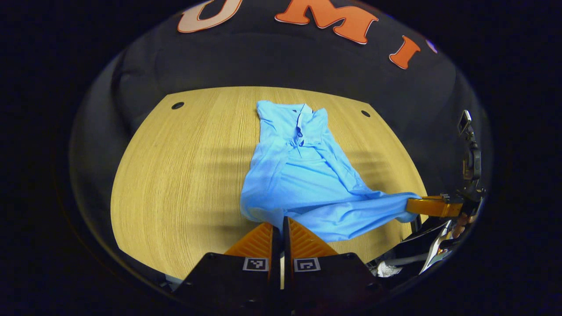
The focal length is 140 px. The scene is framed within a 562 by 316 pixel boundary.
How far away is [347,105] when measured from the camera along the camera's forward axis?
1.911 feet

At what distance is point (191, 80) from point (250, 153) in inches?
20.34

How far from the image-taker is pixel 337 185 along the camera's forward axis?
302 millimetres

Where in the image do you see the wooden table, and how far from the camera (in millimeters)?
[175,175], 257 millimeters

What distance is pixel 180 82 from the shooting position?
0.419m

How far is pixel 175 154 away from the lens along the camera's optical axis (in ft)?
0.955

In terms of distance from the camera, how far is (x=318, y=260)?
64 mm

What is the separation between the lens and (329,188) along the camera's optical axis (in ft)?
0.970

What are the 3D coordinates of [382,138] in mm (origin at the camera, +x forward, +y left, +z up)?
(467, -422, 106)

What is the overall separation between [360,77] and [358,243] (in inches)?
28.27

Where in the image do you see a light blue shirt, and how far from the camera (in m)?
(303, 175), 0.308 m

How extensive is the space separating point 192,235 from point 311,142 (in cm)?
36.9

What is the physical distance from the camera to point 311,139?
370 mm

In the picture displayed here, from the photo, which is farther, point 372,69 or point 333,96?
point 333,96

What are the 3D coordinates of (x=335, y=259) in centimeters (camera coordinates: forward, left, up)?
(6.2, -3.4, -7.1)

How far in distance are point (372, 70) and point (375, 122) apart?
29.2 cm

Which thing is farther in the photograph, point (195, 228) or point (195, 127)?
point (195, 127)

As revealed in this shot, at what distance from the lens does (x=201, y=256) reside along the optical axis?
169 millimetres

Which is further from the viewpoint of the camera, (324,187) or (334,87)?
(334,87)
